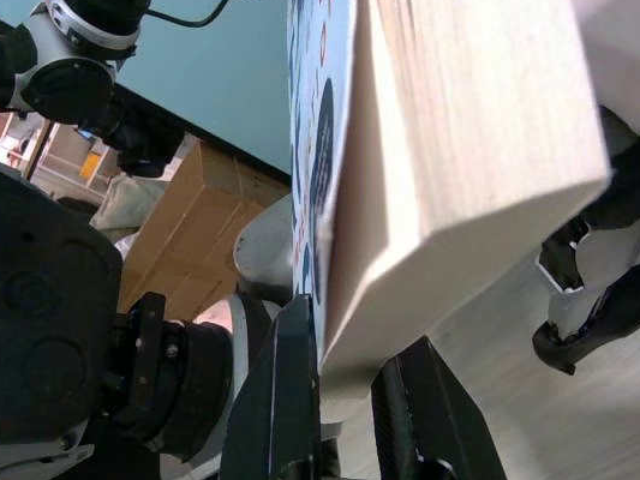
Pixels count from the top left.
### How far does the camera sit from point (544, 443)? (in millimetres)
703

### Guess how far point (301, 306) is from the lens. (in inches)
3.5

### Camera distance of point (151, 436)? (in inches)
8.7

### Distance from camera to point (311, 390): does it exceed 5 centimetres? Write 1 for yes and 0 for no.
1

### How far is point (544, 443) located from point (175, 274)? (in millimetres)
705

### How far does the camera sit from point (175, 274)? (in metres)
0.974

